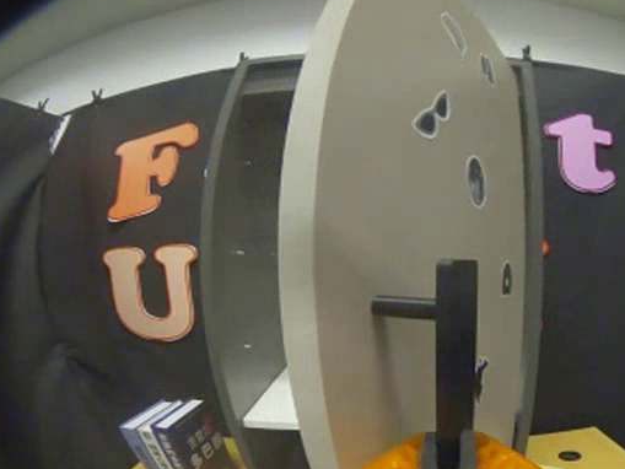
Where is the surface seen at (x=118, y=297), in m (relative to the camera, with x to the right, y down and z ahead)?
(-0.589, 0.174, 1.082)

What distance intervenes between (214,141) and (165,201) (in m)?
0.637

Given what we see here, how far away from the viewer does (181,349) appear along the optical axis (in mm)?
1030

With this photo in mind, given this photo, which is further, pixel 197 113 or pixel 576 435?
pixel 197 113

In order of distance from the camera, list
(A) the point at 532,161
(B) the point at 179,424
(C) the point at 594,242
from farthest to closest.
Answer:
(C) the point at 594,242
(B) the point at 179,424
(A) the point at 532,161

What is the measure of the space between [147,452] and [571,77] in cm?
153.1

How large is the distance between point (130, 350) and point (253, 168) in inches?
30.77

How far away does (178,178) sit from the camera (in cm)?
109.9

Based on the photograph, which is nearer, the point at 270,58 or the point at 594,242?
the point at 270,58

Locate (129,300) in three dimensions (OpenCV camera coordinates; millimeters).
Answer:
(-545, 181, 1073)

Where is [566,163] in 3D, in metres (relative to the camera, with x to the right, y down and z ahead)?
(0.664, -0.251, 0.926)

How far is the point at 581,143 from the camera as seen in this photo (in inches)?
36.39

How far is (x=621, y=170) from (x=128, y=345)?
5.060 ft

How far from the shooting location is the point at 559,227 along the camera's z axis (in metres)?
0.908

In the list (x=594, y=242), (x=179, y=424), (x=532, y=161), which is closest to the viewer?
(x=532, y=161)

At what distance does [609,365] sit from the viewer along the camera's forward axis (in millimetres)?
818

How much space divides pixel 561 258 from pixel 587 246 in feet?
0.289

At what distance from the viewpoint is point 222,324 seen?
19.48 inches

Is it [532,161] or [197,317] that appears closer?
[532,161]

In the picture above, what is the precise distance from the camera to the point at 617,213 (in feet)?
2.862

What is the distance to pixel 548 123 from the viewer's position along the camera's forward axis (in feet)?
3.152

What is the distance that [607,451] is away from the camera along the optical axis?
660 mm

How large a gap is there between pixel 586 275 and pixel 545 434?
1.772 ft
